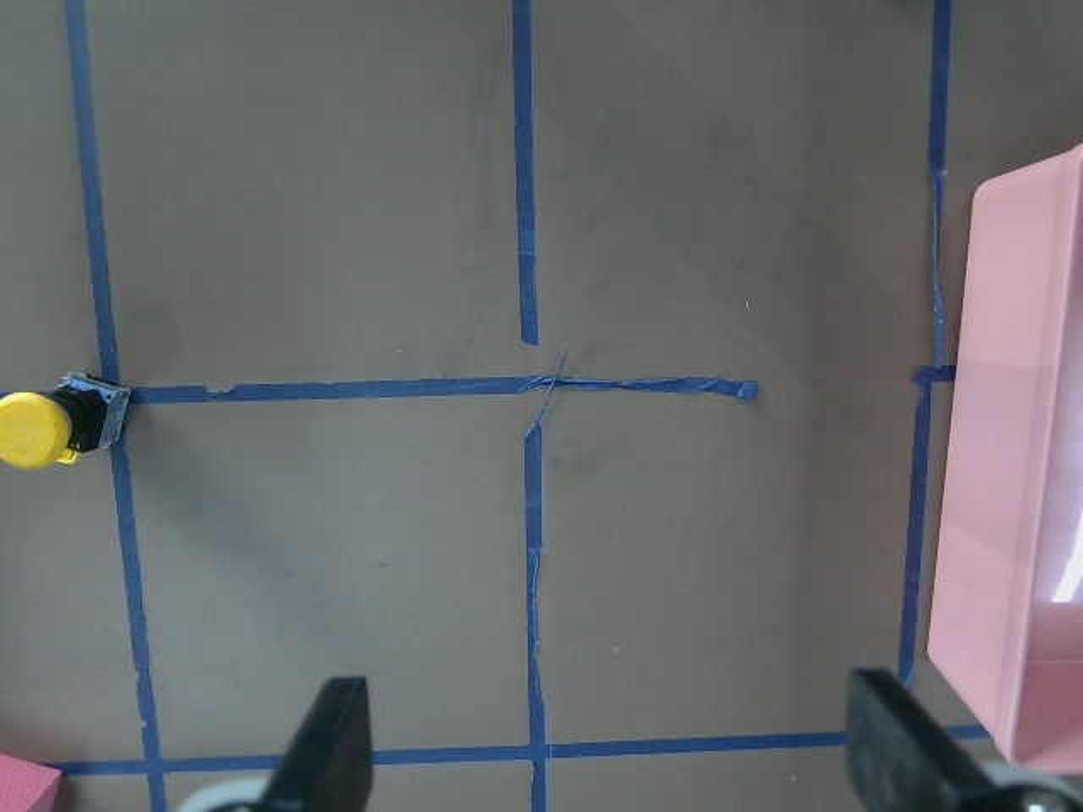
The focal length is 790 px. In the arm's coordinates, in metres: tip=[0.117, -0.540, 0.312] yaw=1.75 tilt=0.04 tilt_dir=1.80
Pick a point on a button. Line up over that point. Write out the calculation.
Button: pixel (36, 427)
Spot straight below the gripper: (547, 452)
Error right in the picture ≈ -0.251 m
Error up in the picture ≈ 0.034 m
Picture right, in the arm's axes = (cos(yaw), sin(yaw)) = (cos(1.75), sin(1.75)) = (-0.178, 0.984)
Picture up, in the arm's axes = (-sin(yaw), cos(yaw)) = (-0.984, -0.178)
Move = error right * picture right + error up * picture up = -0.251 * (-0.178, 0.984) + 0.034 * (-0.984, -0.178) = (0.011, -0.253) m
New position = tip + move = (0.117, -0.540) + (0.011, -0.253) = (0.128, -0.793) m
Length of the move = sqrt(0.011^2 + (-0.253)^2) = 0.253 m
Already lined up (within 0.02 m)? 0.253 >= 0.02, so no
